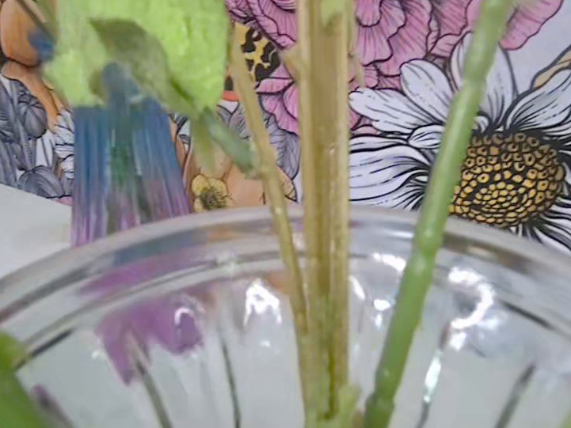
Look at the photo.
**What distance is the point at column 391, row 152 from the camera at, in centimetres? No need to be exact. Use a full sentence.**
The camera is separated from the point at column 391, row 152 by 46 centimetres.

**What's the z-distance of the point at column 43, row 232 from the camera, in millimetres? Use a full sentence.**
The point at column 43, row 232 is at a depth of 595 millimetres.

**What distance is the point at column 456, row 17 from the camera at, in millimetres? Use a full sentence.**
The depth of the point at column 456, row 17 is 399 millimetres.

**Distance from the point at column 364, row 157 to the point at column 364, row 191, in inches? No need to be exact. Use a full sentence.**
Measured in 3D, the distance from the point at column 364, row 191 to the point at column 364, row 157 is 1 inch.

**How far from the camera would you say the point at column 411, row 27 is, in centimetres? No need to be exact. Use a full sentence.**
The camera sees the point at column 411, row 27 at a depth of 42 centimetres.

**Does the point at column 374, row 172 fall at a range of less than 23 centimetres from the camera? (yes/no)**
No.

